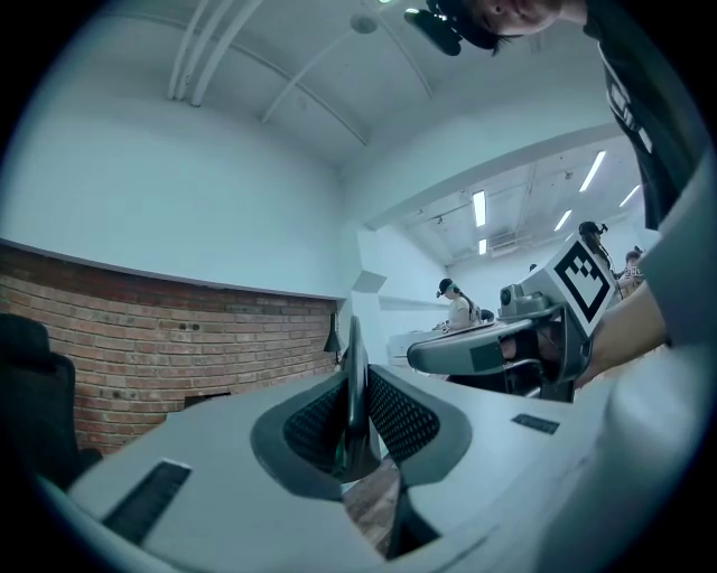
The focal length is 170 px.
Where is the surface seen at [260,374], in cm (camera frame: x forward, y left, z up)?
(83.2, 57.1, -53.5)

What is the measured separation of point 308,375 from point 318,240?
1032 millimetres

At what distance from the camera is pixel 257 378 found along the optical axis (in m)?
0.81

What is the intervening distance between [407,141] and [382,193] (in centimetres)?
59.3

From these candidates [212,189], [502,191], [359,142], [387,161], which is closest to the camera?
[212,189]

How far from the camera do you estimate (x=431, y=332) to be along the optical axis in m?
1.56

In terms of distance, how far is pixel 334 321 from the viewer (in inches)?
43.60

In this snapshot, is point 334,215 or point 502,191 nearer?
point 334,215

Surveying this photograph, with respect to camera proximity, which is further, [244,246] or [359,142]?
[359,142]

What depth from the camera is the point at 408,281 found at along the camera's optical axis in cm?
267.7

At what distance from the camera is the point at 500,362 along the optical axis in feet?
0.31

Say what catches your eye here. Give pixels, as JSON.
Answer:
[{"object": "calculator", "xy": [354, 347]}]

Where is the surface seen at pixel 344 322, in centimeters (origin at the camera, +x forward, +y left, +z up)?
(138.2, 11.5, -33.4)

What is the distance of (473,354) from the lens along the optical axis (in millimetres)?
104

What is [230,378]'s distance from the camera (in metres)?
0.70

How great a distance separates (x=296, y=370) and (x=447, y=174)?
1.80 meters

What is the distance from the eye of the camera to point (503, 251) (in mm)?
4484

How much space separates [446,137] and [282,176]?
1.40m
